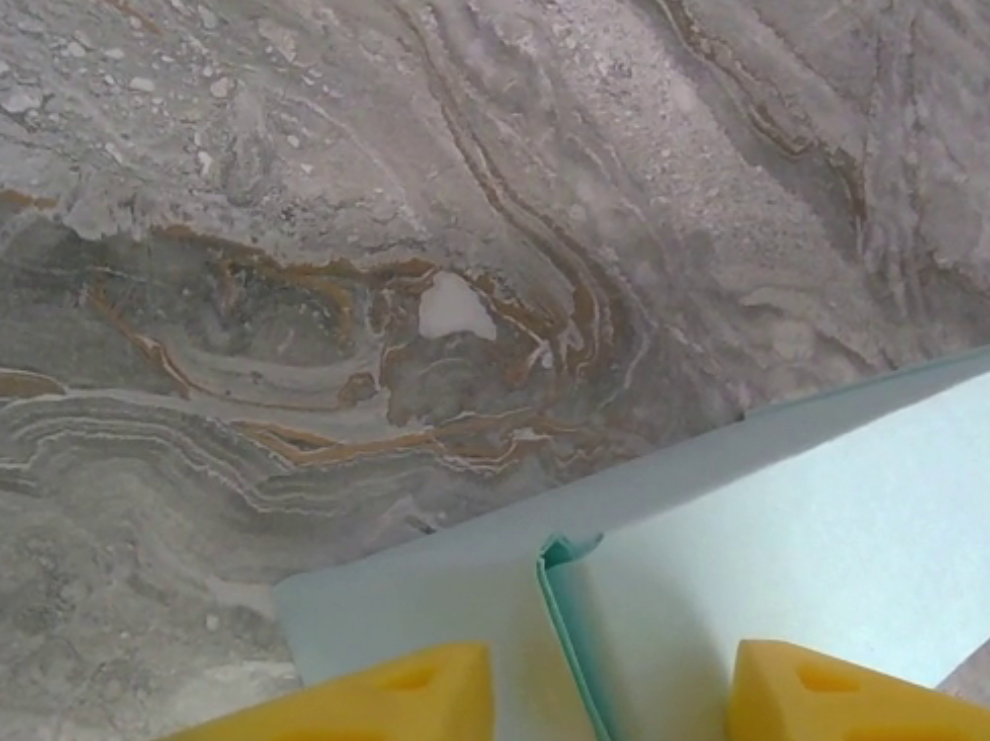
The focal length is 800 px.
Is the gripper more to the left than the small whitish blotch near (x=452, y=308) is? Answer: no
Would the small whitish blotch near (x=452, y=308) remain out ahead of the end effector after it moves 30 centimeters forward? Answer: no
